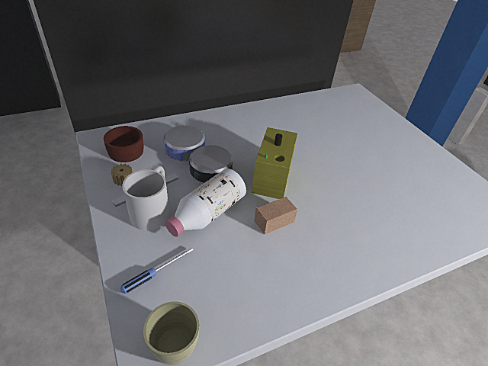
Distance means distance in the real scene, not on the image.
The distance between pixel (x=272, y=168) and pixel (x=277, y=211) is 8 centimeters.
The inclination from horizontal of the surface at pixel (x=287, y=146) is 0 degrees.
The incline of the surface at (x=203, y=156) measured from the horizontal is 0 degrees.
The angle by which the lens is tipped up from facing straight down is 47 degrees.
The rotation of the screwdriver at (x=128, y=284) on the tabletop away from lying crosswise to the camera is 40 degrees.
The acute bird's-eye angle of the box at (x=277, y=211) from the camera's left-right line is 30 degrees.
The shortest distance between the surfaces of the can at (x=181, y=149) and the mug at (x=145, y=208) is 8 centimeters.
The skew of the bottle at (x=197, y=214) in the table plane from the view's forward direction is 37 degrees.
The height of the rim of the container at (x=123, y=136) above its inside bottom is 4 centimeters.
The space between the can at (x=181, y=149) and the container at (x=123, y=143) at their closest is 4 centimeters.
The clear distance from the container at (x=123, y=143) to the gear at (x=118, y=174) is 3 centimeters.
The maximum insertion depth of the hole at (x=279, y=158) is 1 centimeter.
